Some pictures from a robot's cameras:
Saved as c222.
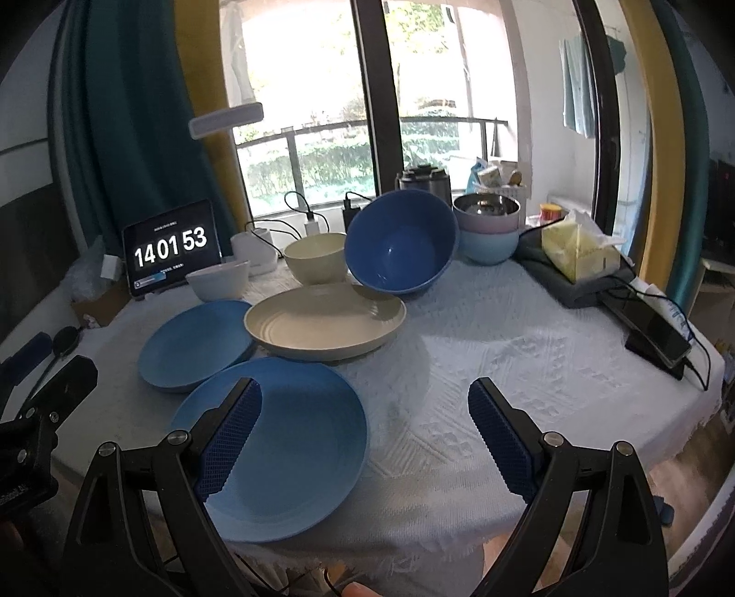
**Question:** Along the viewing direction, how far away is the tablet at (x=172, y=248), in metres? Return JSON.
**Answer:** {"result_m": 0.526}

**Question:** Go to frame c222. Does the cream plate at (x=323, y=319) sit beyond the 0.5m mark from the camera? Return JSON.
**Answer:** {"result": false}

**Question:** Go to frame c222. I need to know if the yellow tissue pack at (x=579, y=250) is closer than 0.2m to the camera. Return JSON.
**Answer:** {"result": false}

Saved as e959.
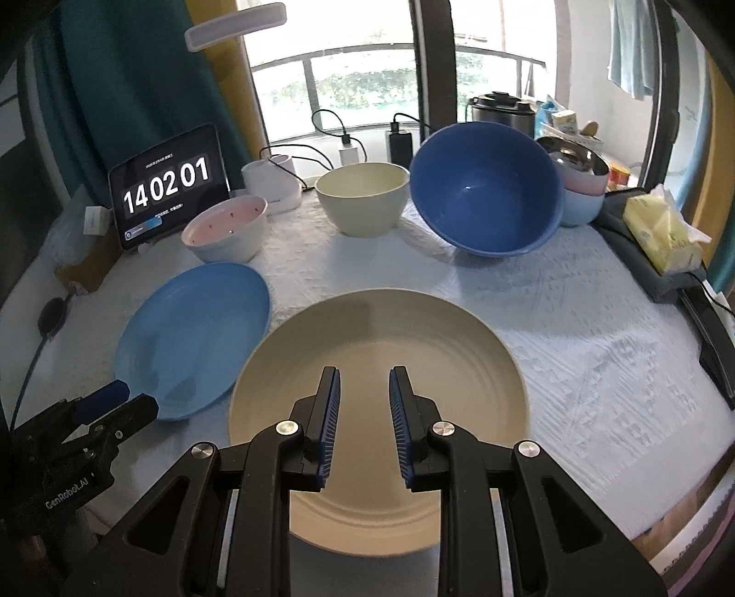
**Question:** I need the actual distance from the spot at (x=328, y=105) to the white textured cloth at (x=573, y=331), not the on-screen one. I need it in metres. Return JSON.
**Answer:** {"result_m": 2.022}

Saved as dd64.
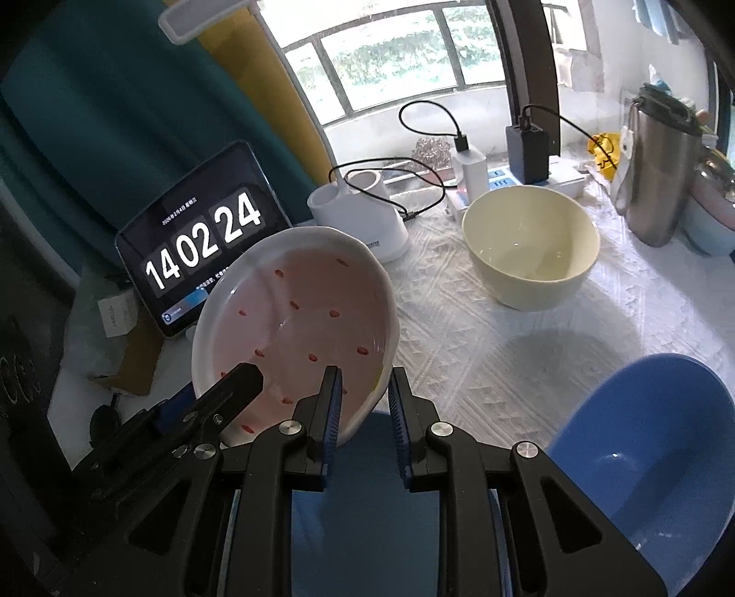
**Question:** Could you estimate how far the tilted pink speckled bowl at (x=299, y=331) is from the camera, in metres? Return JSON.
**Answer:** {"result_m": 0.178}

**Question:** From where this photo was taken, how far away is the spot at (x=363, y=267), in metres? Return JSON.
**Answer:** {"result_m": 0.138}

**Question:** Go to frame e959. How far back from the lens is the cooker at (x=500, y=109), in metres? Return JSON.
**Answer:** {"result_m": 0.248}

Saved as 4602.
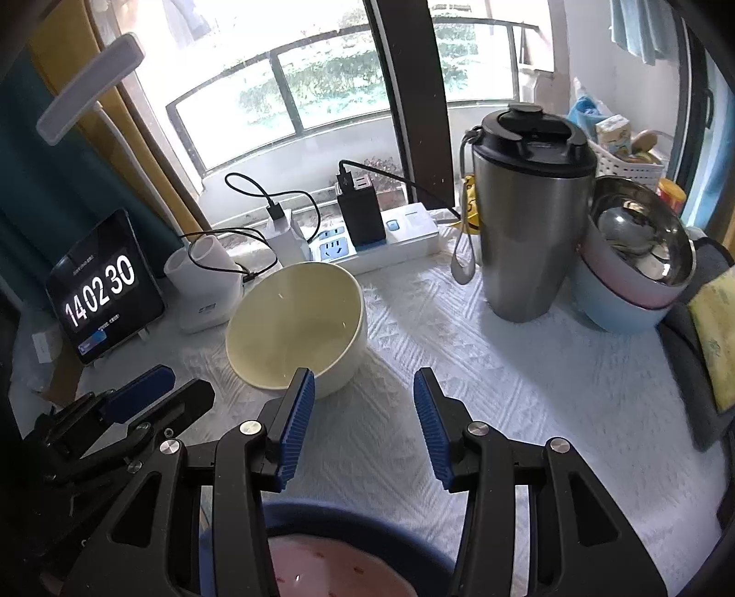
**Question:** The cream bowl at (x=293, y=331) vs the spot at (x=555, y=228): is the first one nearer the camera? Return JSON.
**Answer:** {"result": false}

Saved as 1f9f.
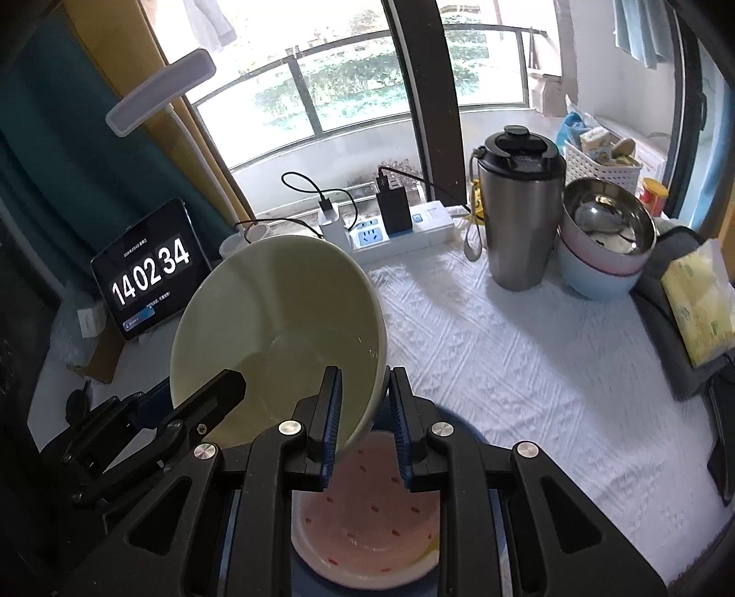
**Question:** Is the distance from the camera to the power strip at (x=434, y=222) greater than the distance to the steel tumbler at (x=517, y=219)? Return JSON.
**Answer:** {"result": true}

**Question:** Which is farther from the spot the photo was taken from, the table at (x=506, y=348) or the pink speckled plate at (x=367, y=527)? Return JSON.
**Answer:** {"result": "table"}

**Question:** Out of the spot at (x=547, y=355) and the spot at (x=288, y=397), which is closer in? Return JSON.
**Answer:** {"result": "spot at (x=288, y=397)"}

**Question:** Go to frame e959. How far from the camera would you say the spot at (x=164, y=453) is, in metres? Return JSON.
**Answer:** {"result_m": 0.167}

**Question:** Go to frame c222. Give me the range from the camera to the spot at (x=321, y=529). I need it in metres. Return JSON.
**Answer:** {"result_m": 0.153}

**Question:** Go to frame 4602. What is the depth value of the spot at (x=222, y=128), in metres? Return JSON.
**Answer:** {"result_m": 1.461}

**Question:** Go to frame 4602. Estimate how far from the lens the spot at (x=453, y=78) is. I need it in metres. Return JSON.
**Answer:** {"result_m": 1.367}

